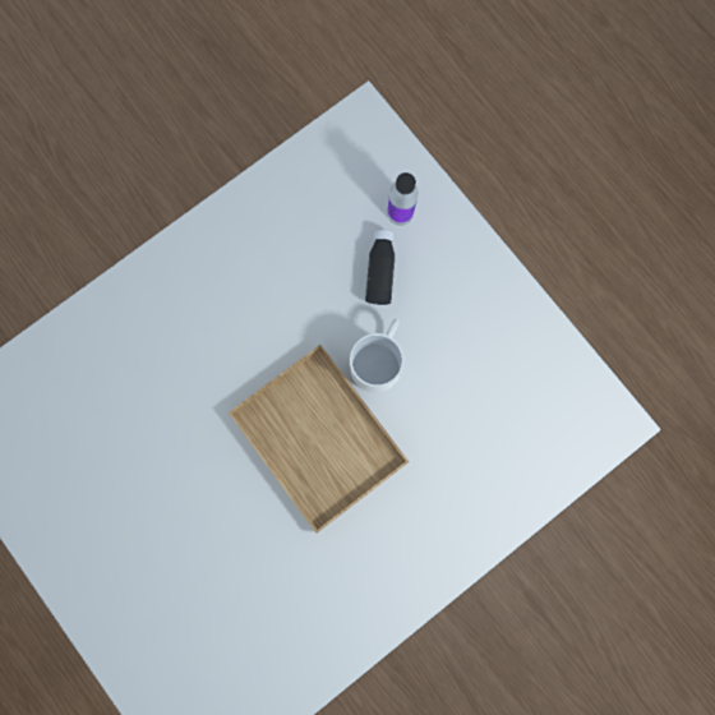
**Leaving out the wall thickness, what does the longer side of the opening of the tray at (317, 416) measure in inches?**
8.7 inches

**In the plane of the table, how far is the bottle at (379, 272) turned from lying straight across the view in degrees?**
85 deg

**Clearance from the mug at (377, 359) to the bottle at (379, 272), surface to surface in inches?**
1.3 inches

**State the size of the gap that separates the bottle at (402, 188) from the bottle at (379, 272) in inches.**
0.9 inches

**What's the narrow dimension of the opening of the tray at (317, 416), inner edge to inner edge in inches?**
6.7 inches

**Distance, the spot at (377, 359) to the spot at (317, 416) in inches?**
5.2 inches

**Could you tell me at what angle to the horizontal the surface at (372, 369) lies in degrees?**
0 deg

